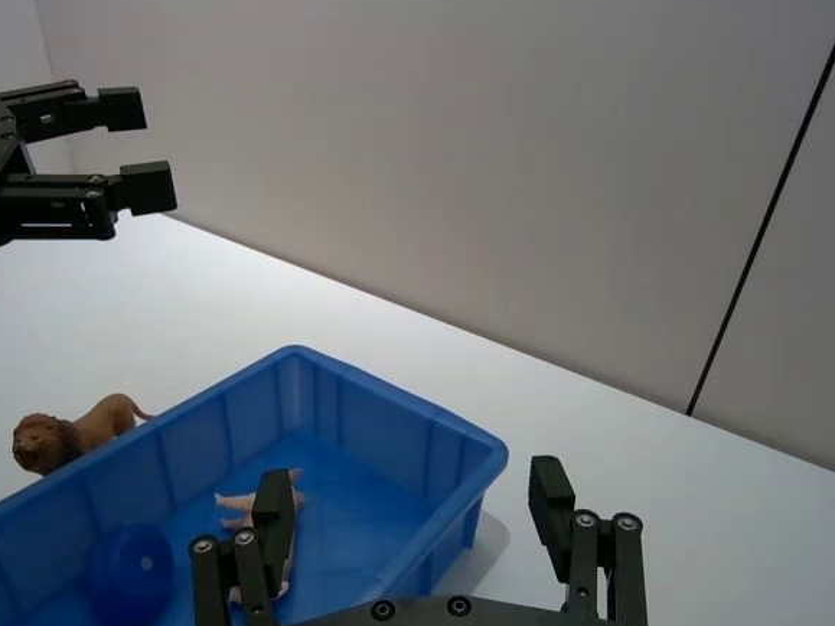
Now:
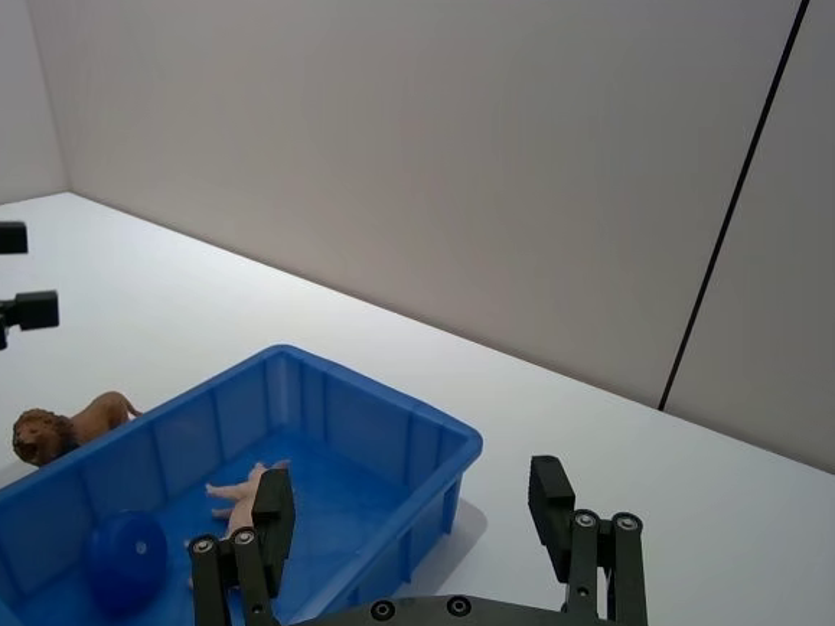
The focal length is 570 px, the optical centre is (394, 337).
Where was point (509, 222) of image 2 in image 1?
[532, 217]
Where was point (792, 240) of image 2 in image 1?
out of view
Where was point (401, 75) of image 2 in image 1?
[420, 62]
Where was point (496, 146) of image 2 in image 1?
[520, 137]
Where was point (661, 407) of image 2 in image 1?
[689, 412]
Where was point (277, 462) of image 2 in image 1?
[286, 467]
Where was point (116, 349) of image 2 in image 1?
[122, 346]
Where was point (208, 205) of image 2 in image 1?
[217, 197]
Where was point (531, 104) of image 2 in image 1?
[558, 93]
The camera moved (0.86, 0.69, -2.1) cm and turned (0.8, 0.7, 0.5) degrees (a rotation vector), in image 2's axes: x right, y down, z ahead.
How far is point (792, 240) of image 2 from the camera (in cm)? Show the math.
Match in image 1: out of view, so can't triangulate
Depth ≈ 40.7 cm
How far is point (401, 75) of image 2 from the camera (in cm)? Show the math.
Match in image 1: (420, 62)
Lens distortion: small
Corrected for the turn = (420, 62) rotated by (-0.8, -0.7, -0.5) degrees = (411, 72)
Shift in x = 411 - 401 = 10 px
Pixels from centre = 411 - 394 = 17 px
Depth = (focal length · move right - pixels from centre · move ahead) / shift = (570 · 0.86 - 17 · (-2.1)) / 10 = (490.2 - (-35.7)) / 10 = 525.9 / 10 = 52.6 cm
